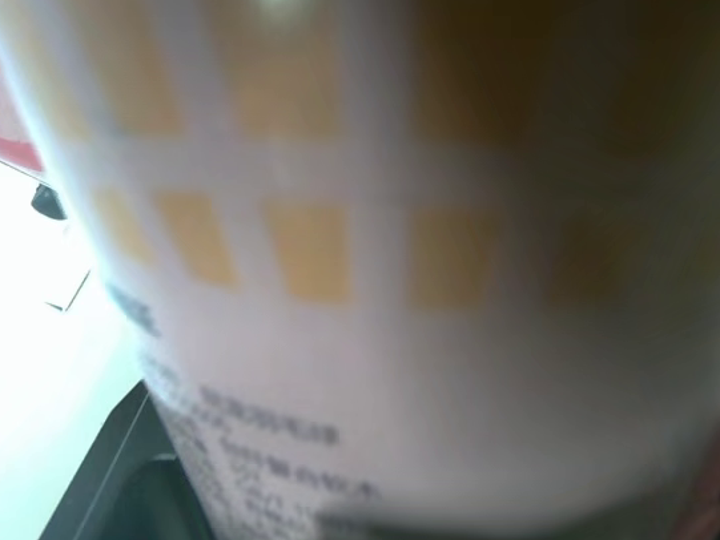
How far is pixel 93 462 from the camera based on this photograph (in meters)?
0.06

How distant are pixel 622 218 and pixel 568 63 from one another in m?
0.01

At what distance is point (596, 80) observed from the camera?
3.9 centimetres

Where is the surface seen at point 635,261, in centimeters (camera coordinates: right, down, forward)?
(2.5, -0.1, 4.6)

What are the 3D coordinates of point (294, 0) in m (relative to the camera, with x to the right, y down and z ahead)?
(-0.005, -0.020, 0.038)

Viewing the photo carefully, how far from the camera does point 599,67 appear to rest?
0.126 ft

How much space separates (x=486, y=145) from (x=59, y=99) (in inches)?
1.55

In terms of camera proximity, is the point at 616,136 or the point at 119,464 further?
the point at 119,464

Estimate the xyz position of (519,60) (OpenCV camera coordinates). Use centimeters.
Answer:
(1.2, -1.6, 3.8)

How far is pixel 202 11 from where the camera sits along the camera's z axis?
4.0 cm

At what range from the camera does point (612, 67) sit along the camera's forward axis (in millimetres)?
38

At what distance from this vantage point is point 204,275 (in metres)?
0.05

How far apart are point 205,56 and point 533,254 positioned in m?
0.03

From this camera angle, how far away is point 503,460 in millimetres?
55

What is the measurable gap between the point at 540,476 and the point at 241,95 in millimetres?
49

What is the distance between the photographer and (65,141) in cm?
5.2

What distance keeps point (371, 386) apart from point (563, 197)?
0.083 feet

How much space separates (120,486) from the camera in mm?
62
